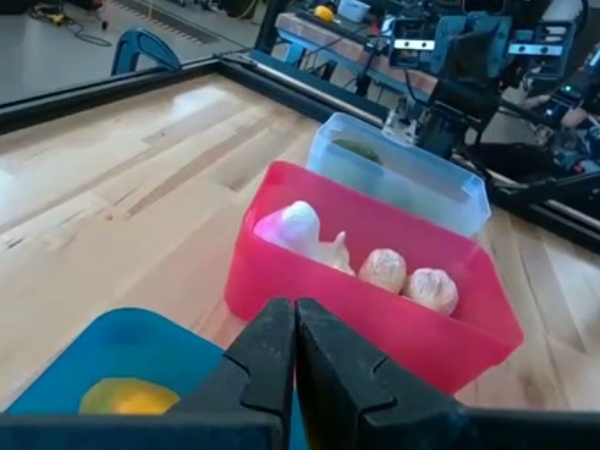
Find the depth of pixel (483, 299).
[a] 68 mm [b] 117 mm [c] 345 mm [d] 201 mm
c

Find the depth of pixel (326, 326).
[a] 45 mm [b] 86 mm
b

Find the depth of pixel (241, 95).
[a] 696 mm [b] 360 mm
a

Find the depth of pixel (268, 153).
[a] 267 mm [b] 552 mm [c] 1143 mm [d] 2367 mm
b

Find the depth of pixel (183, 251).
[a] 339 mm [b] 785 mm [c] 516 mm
a

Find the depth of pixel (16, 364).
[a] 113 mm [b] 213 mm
b

